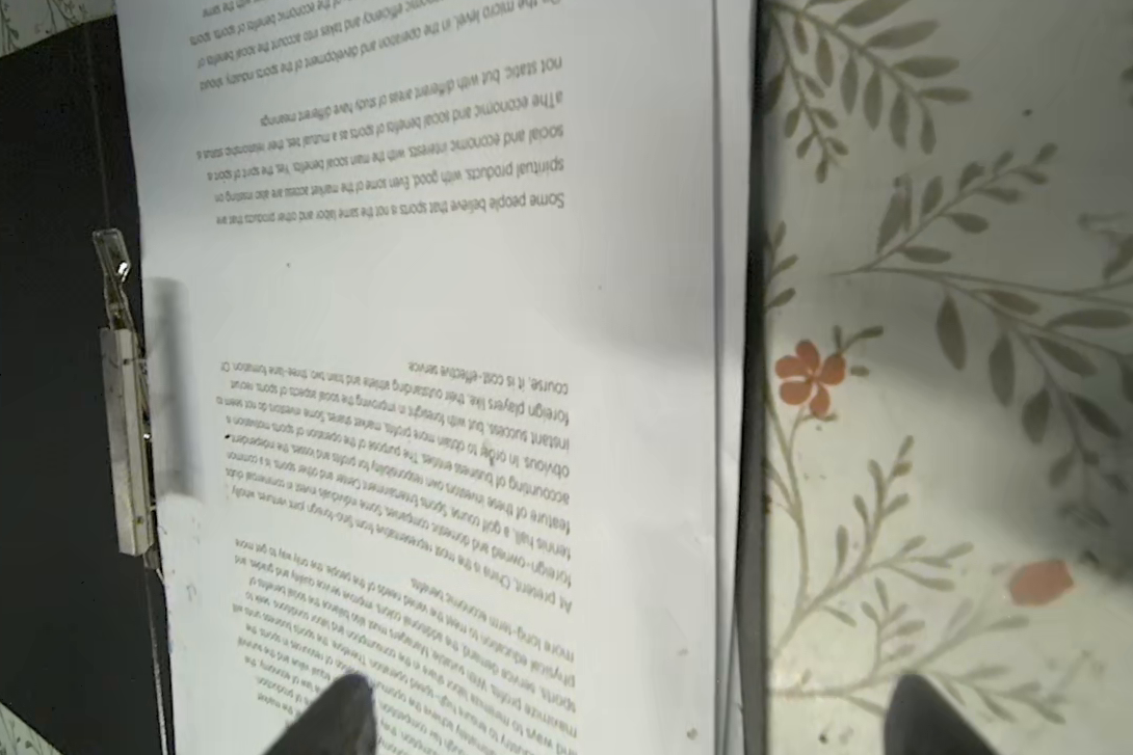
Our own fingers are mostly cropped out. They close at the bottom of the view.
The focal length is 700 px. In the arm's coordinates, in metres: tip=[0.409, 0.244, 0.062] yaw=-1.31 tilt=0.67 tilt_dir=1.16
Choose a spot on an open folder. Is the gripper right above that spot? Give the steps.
Open folder: at (16, 357)
Where the gripper would land: (762, 572)
Gap right in the image ≈ -0.360 m
Gap up in the image ≈ 0.017 m
Image right, in the arm's axes = (cos(yaw), sin(yaw)) = (cos(-1.31), sin(-1.31)) = (0.258, -0.966)
Image up, in the arm's axes = (-sin(yaw), cos(yaw)) = (0.966, 0.258)
Move = gap right × image right + gap up × image up = -0.360 × (0.258, -0.966) + 0.017 × (0.966, 0.258) = (-0.076, 0.352) m
Target = tip + move = (0.409, 0.244) + (-0.076, 0.352) = (0.333, 0.596) m
Length of the move = √((-0.076)² + 0.352²) = 0.360 m
Lined up (within 0.02 m)? 0.360 ≥ 0.02, so no
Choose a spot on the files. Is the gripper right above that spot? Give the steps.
Files: at (447, 272)
Where the gripper would land: (762, 572)
Gap right in the image ≈ -0.078 m
Gap up in the image ≈ 0.056 m
Image right, in the arm's axes = (cos(yaw), sin(yaw)) = (cos(-1.31), sin(-1.31)) = (0.258, -0.966)
Image up, in the arm's axes = (-sin(yaw), cos(yaw)) = (0.966, 0.258)
Move = gap right × image right + gap up × image up = -0.078 × (0.258, -0.966) + 0.056 × (0.966, 0.258) = (0.034, 0.090) m
Target = tip + move = (0.409, 0.244) + (0.034, 0.090) = (0.443, 0.334) m
Length of the move = √(0.034² + 0.090²) = 0.096 m
Lined up (within 0.02 m)? 0.096 ≥ 0.02, so no
